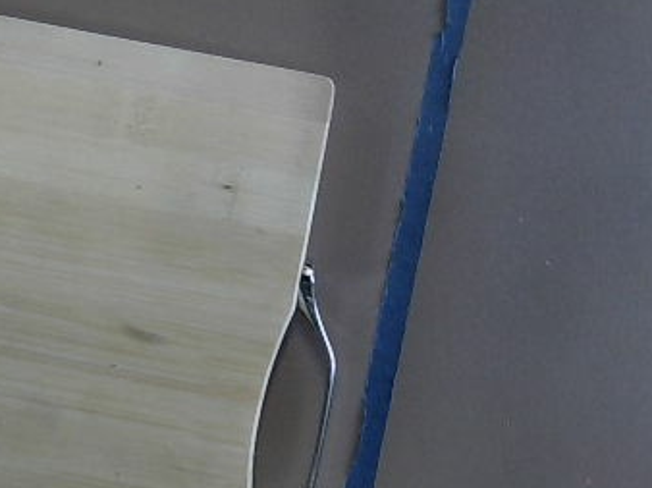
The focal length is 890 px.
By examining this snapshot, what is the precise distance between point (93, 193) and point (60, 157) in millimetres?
17

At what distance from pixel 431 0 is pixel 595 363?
0.142 meters

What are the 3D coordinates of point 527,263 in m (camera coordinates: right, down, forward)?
(0.072, 0.007, 0.321)

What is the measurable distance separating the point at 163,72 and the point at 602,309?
0.580 ft

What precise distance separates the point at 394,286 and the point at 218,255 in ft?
0.209

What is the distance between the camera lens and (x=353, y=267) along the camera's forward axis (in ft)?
1.049

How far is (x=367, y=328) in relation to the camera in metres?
0.319

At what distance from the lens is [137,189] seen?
0.310m

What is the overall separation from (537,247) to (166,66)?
5.74 inches

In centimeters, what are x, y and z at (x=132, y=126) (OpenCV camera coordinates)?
(-6.8, -4.1, 31.1)

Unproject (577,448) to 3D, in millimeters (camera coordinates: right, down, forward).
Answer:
(90, 73, 319)

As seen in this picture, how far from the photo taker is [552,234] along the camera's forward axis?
1.054ft

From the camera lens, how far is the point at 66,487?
12.00 inches

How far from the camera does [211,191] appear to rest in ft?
1.018

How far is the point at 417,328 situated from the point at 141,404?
3.97 inches

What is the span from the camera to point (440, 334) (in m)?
0.320

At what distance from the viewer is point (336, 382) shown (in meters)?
0.318

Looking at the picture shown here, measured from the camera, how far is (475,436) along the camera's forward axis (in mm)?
319
